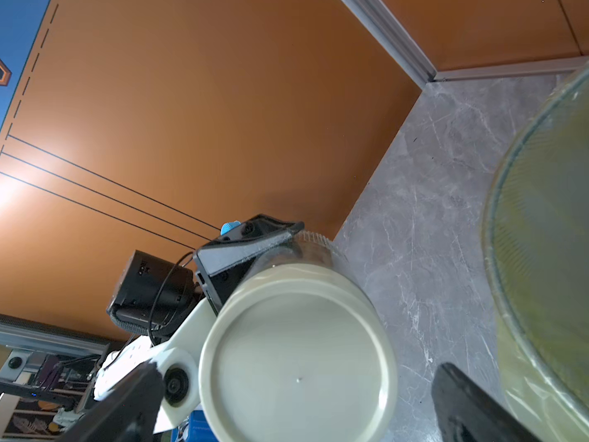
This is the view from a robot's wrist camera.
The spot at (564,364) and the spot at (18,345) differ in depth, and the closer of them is the spot at (564,364).
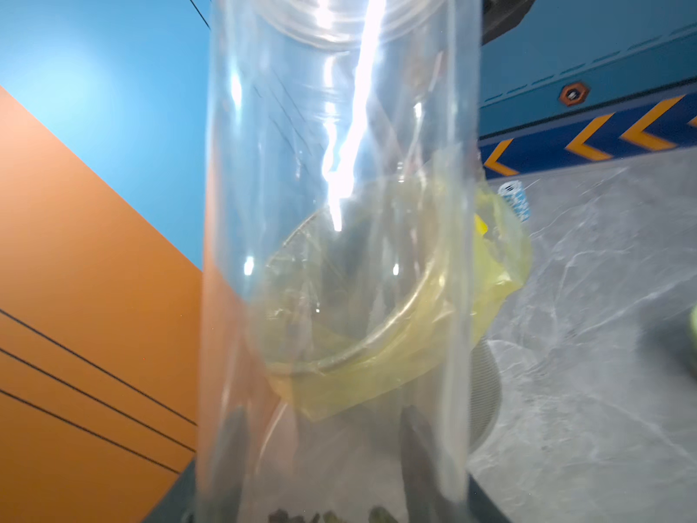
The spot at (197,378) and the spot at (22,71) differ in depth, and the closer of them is the spot at (22,71).
